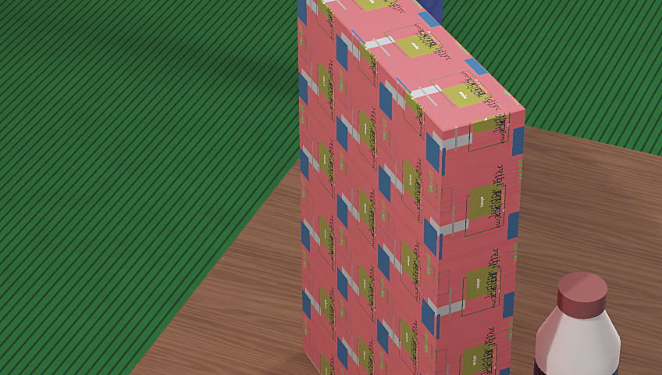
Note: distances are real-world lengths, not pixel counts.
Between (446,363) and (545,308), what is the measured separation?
264 mm

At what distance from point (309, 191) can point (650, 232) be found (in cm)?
32.6

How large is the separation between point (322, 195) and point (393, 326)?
10.8 centimetres

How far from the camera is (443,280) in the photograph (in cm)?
115.2

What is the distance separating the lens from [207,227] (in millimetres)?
2948

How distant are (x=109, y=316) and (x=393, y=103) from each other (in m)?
1.686

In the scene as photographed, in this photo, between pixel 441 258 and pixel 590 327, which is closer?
pixel 441 258

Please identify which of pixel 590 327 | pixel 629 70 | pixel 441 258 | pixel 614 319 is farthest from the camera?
pixel 629 70

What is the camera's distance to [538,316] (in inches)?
56.46

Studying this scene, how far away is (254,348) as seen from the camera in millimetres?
1407

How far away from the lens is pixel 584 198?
154.9cm

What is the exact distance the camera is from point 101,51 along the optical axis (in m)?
3.347

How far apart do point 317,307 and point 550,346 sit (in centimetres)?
18.0

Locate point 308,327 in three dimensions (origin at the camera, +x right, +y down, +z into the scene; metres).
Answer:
(-0.015, 0.095, 1.380)

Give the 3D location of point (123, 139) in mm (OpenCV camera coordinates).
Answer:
(-321, -74, 3136)

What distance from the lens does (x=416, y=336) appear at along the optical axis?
47.34 inches

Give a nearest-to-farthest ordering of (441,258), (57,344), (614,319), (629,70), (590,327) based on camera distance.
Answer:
1. (441,258)
2. (590,327)
3. (614,319)
4. (57,344)
5. (629,70)

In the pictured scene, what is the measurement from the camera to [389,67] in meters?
1.144

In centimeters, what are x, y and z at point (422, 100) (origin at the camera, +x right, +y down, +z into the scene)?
(5.1, -4.8, 111.6)

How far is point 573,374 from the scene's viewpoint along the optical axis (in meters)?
1.244

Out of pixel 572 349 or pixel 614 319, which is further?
pixel 614 319

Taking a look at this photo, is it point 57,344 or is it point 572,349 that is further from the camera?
point 57,344

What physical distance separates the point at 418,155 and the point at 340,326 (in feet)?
0.731
